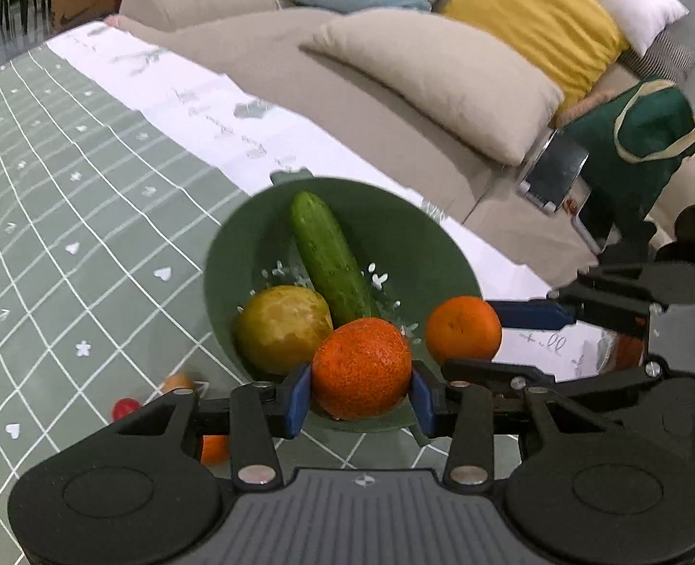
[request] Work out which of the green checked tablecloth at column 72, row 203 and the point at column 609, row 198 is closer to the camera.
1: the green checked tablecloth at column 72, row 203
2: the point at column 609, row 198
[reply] 1: the green checked tablecloth at column 72, row 203
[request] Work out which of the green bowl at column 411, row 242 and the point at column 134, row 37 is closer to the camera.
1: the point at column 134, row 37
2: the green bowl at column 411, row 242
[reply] 2: the green bowl at column 411, row 242
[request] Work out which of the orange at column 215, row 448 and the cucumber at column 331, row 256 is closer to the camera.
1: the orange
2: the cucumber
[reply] 1: the orange
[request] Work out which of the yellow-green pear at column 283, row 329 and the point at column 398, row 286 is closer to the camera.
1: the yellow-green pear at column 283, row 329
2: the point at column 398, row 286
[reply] 1: the yellow-green pear at column 283, row 329
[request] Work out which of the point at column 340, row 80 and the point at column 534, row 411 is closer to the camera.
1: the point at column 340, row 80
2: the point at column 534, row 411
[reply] 2: the point at column 534, row 411
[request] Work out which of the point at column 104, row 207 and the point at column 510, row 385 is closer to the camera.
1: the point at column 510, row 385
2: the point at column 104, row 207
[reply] 1: the point at column 510, row 385
